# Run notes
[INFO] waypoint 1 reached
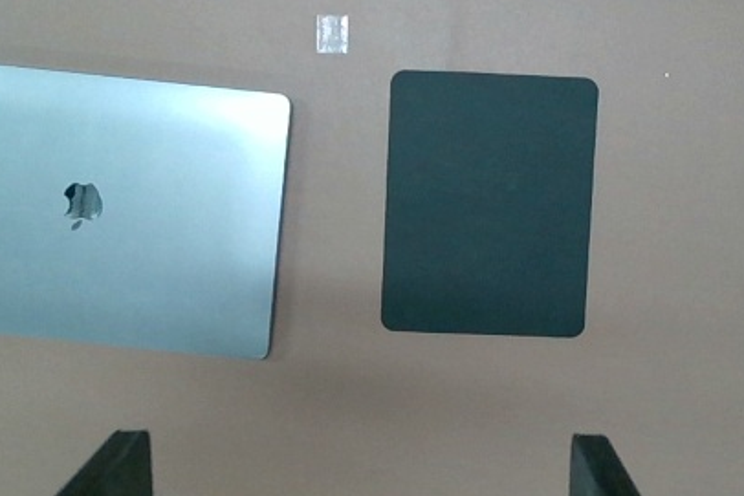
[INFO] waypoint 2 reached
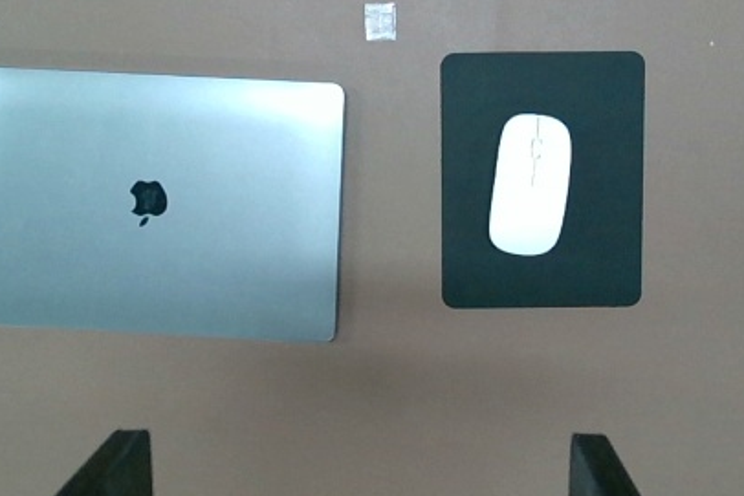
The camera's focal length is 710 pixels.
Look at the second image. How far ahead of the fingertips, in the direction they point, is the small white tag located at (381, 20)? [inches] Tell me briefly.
About 16.4 inches.

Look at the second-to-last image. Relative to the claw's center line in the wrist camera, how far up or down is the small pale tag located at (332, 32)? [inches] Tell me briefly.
Move 5.7 inches up.

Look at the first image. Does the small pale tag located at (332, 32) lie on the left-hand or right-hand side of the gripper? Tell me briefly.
Left!

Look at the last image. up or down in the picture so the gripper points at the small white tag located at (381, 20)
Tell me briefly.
Up, as the camera sees it.

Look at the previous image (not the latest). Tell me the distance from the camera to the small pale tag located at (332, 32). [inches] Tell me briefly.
It's about 21.9 inches away.

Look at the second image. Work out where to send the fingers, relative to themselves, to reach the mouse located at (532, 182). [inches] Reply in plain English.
4.4 inches right, 1.0 inches up and 16.3 inches forward from the fingertips.

